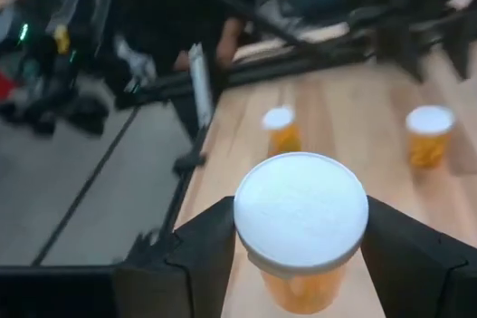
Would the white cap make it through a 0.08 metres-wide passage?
yes
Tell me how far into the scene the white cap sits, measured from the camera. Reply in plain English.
From the lens, the white cap is about 0.09 metres away.
